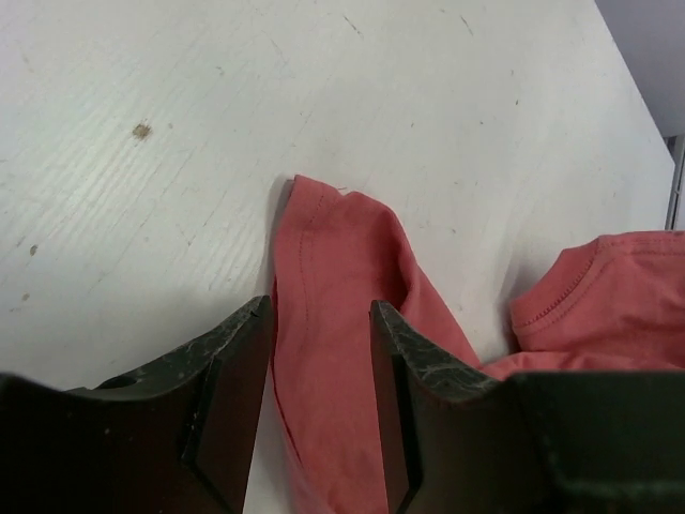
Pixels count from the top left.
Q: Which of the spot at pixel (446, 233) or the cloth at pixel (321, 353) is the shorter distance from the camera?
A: the cloth at pixel (321, 353)
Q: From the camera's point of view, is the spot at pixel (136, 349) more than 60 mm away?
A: yes
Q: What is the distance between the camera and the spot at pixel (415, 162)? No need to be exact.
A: 242 mm
